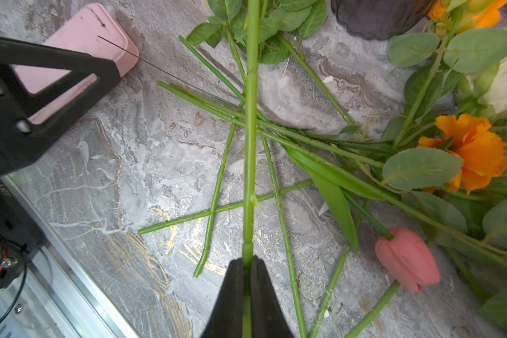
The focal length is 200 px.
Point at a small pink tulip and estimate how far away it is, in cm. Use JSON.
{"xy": [403, 254], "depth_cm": 16.4}
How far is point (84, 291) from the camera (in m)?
0.230
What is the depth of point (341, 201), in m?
0.186
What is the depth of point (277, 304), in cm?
6.5
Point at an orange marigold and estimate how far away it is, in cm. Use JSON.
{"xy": [476, 144], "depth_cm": 14.7}
